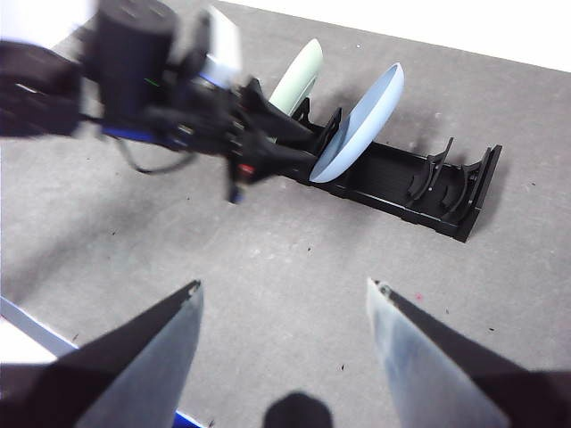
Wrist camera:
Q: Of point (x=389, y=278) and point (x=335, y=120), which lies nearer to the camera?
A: Point (x=389, y=278)
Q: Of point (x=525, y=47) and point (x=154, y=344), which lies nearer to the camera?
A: Point (x=154, y=344)
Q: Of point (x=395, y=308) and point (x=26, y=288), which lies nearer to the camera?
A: Point (x=395, y=308)
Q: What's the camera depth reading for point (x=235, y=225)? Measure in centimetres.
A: About 60.3 centimeters
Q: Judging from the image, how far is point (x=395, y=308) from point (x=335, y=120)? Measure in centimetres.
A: About 54.9 centimeters
